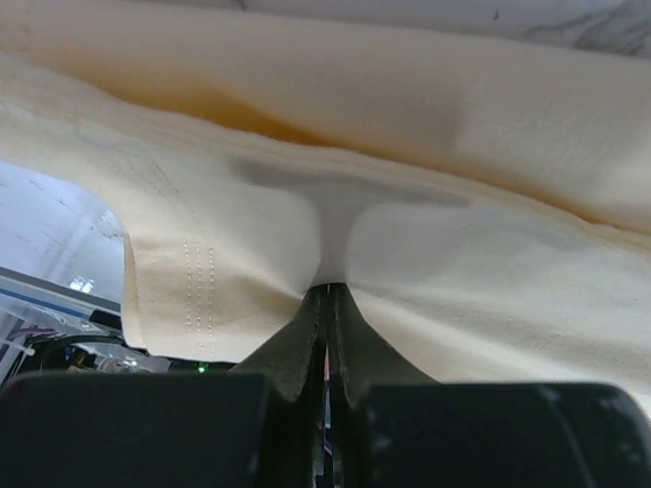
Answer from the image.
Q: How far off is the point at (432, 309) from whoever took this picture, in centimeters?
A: 12.7
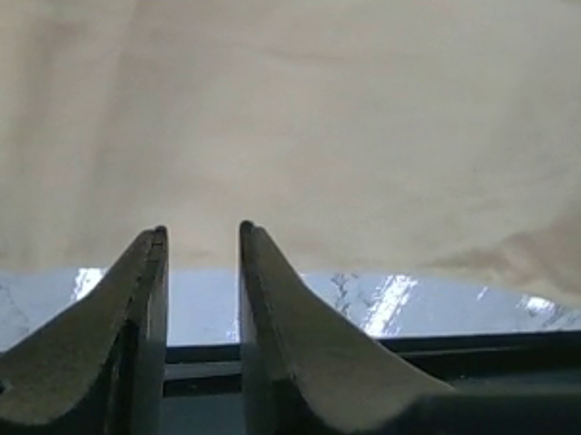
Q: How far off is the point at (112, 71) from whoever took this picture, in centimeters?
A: 24.8
